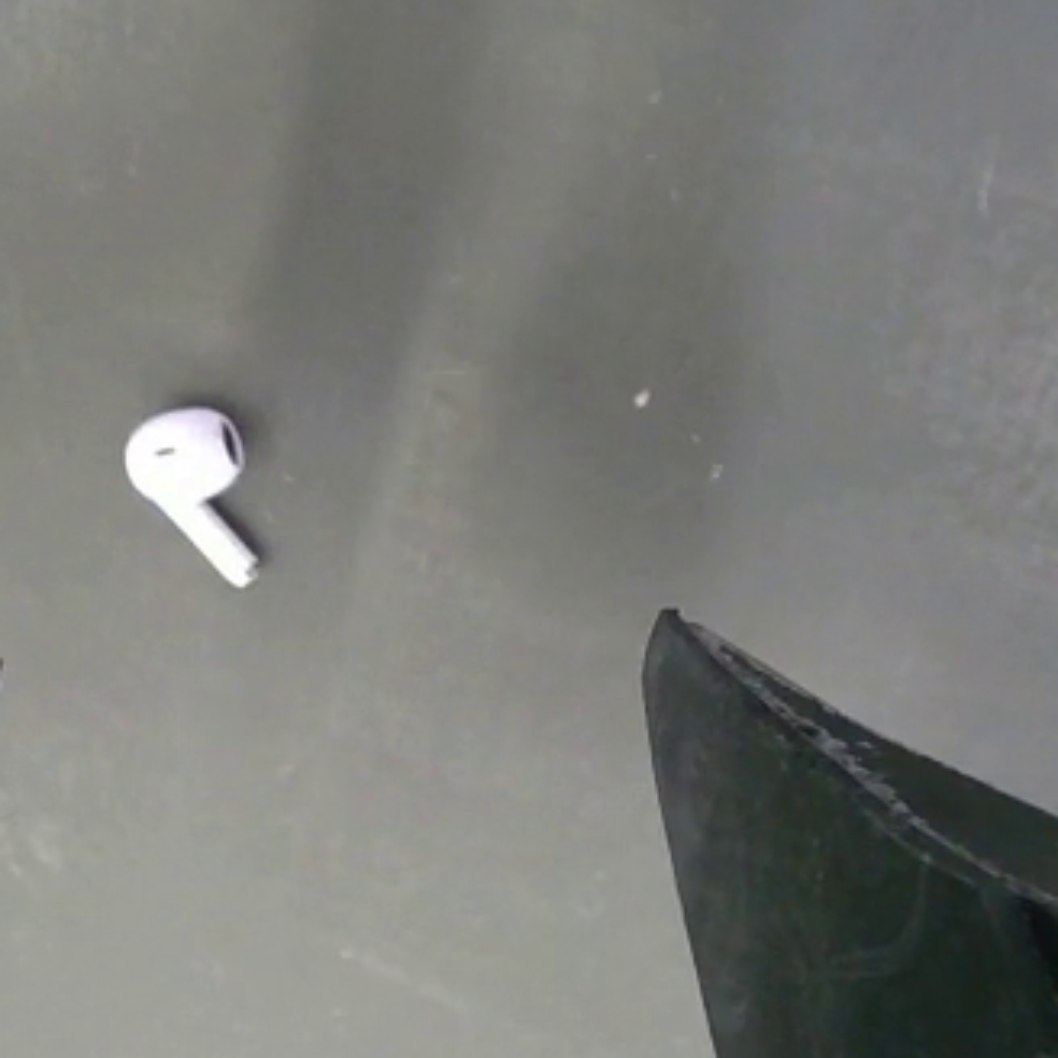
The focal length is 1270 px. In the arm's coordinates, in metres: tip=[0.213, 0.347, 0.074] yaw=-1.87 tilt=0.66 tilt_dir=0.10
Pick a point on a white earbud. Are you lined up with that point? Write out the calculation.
White earbud: pixel (188, 456)
Going straight down, the gripper lands at: (425, 503)
Error right in the picture ~ -0.037 m
Error up in the picture ~ 0.007 m
Picture right, in the arm's axes = (cos(yaw), sin(yaw)) = (cos(-1.87), sin(-1.87)) = (-0.295, -0.956)
Picture up, in the arm's axes = (-sin(yaw), cos(yaw)) = (0.956, -0.295)
Move = error right * picture right + error up * picture up = -0.037 * (-0.295, -0.956) + 0.007 * (0.956, -0.295) = (0.018, 0.033) m
New position = tip + move = (0.213, 0.347) + (0.018, 0.033) = (0.231, 0.380) m
Length of the move = sqrt(0.018**2 + 0.033**2) = 0.038 m
Lined up (within 0.02 m)? 0.038 >= 0.02, so no
